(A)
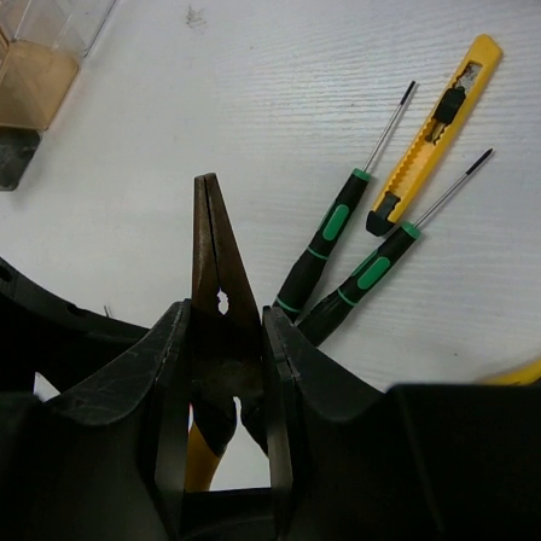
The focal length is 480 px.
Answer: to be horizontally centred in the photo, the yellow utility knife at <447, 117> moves left.
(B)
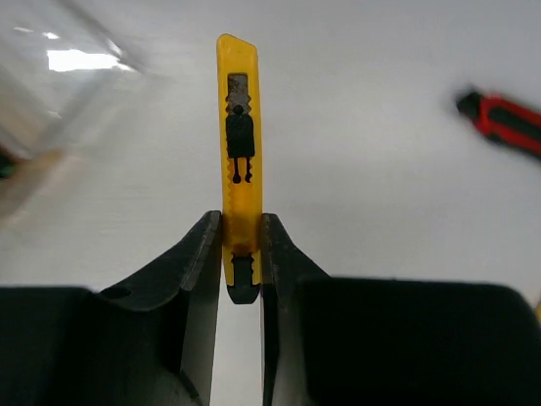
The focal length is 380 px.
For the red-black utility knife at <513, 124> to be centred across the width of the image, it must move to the left.
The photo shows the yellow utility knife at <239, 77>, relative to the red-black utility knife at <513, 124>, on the left.
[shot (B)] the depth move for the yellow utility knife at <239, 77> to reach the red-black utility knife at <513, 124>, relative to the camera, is farther
